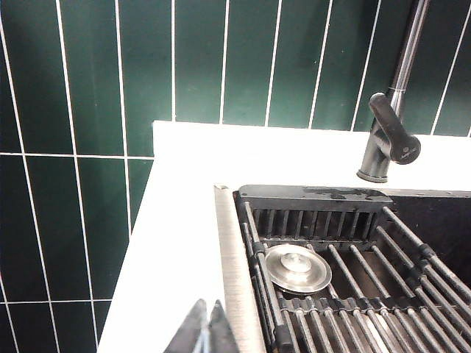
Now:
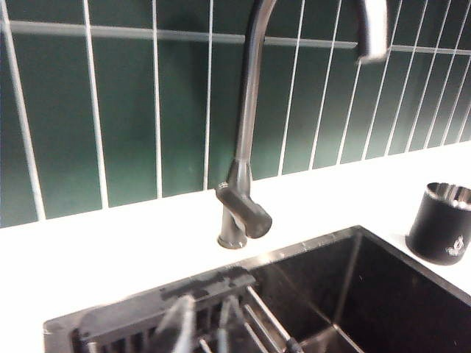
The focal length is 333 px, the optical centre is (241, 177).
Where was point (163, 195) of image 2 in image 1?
[312, 127]
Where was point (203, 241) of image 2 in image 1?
[343, 172]
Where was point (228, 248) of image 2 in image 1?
[367, 180]
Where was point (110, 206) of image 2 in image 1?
[269, 125]
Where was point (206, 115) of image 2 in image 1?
[367, 54]
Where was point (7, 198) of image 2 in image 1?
[202, 98]
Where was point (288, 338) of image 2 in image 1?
[421, 244]
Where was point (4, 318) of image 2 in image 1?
[187, 176]
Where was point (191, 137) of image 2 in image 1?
[349, 74]
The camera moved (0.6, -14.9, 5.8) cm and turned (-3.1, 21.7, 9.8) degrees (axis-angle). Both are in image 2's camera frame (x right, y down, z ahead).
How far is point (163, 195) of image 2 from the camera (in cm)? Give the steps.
In image 1: (312, 127)
Lens distortion: small
Corrected for the turn = (312, 127) rotated by (3.1, -21.7, -9.8) degrees = (174, 108)
Parallax in y = 108 - 195 = -87 px
Pixels from centre = 108 - 177 = -69 px
Depth = (focal length · move down - pixels from centre · move ahead) / parallax = (333 · (-14.9) - (-69) · 5.8) / (-87) = (-4961.7 - (-400.2)) / (-87) = -4561.5 / (-87) = 52.4 cm
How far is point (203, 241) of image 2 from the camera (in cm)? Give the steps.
In image 1: (343, 172)
Lens distortion: small
Corrected for the turn = (343, 172) rotated by (3.1, -21.7, -9.8) degrees = (211, 148)
Parallax in y = 148 - 241 = -93 px
Pixels from centre = 148 - 177 = -29 px
Depth = (focal length · move down - pixels from centre · move ahead) / parallax = (333 · (-14.9) - (-29) · 5.8) / (-93) = (-4961.7 - (-168.2)) / (-93) = -4793.5 / (-93) = 51.5 cm
